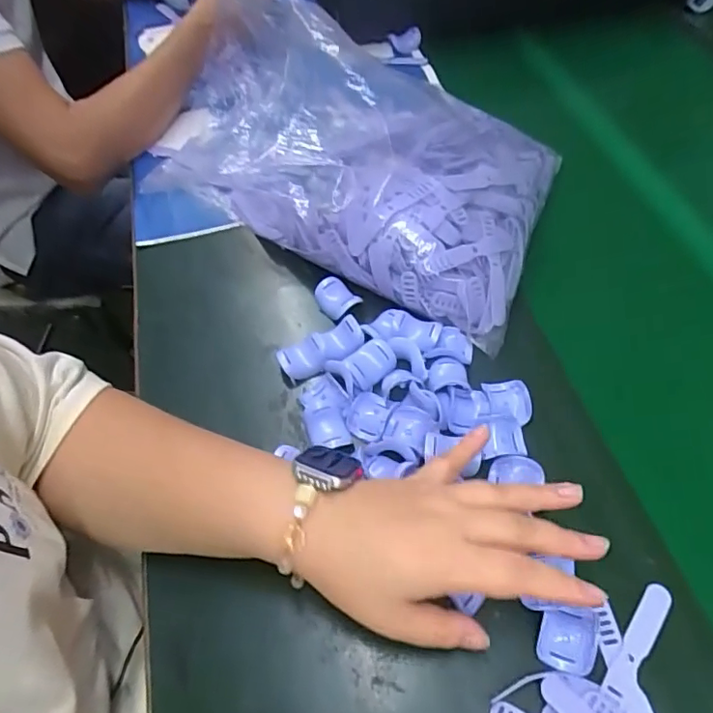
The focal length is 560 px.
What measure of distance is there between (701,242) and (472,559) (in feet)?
2.20

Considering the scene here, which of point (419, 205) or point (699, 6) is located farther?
point (699, 6)

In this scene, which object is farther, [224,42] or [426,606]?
[224,42]

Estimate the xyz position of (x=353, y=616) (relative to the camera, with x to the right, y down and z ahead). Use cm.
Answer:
(-0.2, 14.1, 30.1)

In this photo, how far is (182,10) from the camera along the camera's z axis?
86.9cm

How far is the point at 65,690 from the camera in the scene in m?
0.26

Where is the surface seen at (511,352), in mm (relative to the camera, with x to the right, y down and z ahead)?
(127, -4, 456)

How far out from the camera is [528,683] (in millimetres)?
312

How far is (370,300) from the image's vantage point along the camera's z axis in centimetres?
48.1

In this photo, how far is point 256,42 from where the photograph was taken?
557 mm

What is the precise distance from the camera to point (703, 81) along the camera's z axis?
0.78 meters

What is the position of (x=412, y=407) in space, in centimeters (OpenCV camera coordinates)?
(4.0, 3.7, 40.2)

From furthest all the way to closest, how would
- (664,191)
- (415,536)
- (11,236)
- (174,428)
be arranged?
(11,236)
(664,191)
(174,428)
(415,536)

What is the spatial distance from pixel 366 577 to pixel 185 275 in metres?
0.37

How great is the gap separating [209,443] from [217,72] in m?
0.49

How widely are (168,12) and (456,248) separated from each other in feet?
2.29

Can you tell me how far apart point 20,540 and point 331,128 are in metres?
0.53

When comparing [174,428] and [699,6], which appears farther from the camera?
[699,6]

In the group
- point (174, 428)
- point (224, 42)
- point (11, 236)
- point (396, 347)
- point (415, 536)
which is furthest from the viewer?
point (11, 236)

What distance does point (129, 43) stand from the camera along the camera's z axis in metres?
0.77

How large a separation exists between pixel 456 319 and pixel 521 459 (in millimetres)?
129

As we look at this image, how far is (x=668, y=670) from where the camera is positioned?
13.76 inches

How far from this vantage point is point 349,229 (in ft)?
1.51
